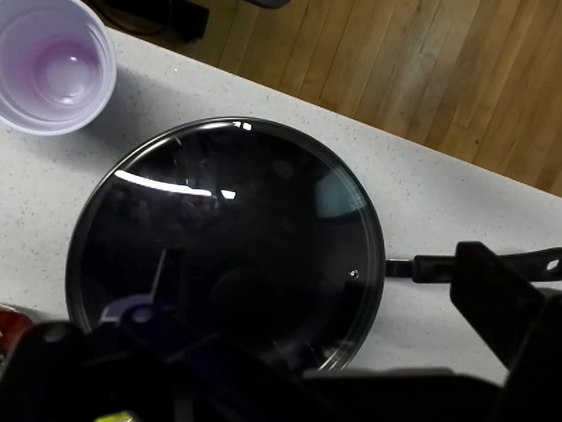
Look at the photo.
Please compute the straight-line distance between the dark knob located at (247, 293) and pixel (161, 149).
13.3 cm
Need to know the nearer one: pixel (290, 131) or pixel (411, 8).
pixel (290, 131)
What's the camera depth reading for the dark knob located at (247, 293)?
37.3 cm
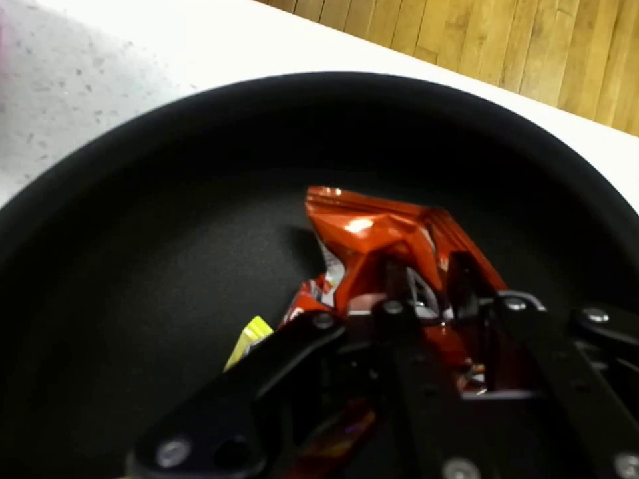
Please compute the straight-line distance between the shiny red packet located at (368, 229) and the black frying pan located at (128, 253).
8.8 cm
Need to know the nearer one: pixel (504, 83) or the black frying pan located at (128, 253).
the black frying pan located at (128, 253)
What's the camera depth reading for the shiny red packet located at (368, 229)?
16.4 cm
